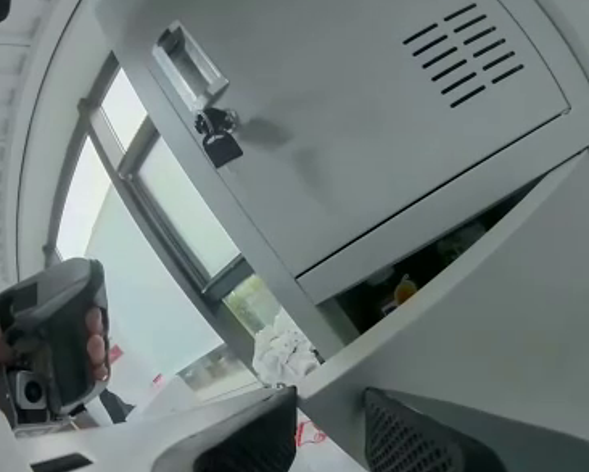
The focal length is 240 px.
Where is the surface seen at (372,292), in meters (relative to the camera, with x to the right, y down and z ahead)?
(0.095, 0.068, 0.282)

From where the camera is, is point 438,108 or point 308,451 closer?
point 438,108

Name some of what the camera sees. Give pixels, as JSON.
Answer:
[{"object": "door", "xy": [502, 293]}]

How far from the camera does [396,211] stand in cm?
16.9

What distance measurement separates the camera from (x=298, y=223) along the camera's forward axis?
0.653 ft

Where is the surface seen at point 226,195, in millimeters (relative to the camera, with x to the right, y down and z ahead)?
(-60, -36, 218)

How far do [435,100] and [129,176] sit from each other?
60.43 inches

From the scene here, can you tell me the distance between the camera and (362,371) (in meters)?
0.094

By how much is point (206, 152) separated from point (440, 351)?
181mm

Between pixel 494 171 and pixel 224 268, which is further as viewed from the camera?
pixel 224 268

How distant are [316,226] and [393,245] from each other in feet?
0.204

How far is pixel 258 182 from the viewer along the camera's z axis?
20.4cm

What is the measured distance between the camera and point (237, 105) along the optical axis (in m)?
0.195

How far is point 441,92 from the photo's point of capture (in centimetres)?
14.0

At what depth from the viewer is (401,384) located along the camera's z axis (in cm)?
9.1

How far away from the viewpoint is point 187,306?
1.414 meters

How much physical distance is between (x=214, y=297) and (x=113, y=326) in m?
0.534

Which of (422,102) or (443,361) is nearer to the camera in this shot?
(443,361)
